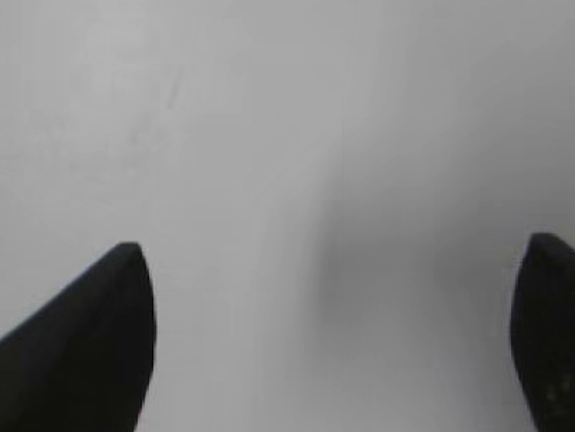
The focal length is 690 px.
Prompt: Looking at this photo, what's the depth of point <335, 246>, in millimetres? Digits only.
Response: 272

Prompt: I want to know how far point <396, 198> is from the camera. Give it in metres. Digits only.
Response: 0.267

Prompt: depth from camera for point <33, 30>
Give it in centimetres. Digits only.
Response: 25.4

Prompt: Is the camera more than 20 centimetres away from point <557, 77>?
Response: Yes.

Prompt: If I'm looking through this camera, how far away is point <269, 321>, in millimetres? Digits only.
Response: 279

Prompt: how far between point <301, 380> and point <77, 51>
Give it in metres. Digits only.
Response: 0.152

